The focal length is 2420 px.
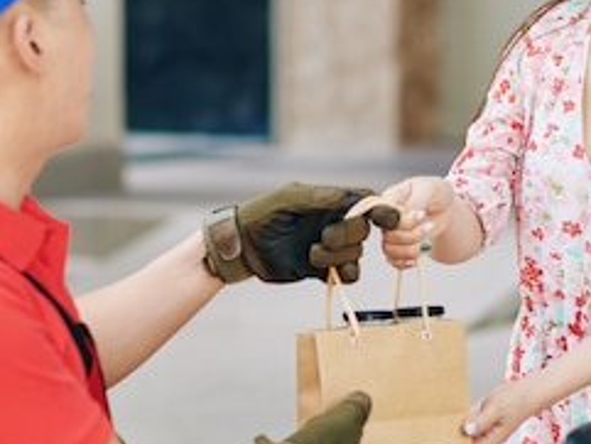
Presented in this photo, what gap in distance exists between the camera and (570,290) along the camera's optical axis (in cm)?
324

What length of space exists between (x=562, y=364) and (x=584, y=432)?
54cm

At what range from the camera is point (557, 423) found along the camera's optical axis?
3.28m

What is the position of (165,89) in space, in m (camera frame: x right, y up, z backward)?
(-0.74, 0.75, -13.86)

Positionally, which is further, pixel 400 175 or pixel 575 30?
pixel 400 175

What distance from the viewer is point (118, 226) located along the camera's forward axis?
10172 millimetres

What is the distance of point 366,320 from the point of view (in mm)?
3026

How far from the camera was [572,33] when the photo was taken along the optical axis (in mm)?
3350

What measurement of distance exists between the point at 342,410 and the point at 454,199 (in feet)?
1.89

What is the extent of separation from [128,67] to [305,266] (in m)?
10.9

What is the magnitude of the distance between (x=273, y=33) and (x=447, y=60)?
101cm

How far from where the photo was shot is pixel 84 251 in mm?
10130

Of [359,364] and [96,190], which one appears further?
[96,190]

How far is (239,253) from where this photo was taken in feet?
9.94

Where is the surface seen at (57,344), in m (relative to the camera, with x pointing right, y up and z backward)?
(-0.24, -0.13, -2.49)

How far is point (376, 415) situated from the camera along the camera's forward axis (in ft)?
9.51

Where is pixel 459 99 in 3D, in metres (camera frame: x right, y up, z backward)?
(0.90, 0.67, -13.29)

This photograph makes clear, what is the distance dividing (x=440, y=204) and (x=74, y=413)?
89 cm

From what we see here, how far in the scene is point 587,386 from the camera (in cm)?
309

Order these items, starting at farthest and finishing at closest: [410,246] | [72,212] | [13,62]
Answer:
[72,212]
[410,246]
[13,62]

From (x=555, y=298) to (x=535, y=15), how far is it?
424 mm

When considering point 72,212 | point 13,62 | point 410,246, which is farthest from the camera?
point 72,212

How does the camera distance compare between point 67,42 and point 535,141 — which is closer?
point 67,42
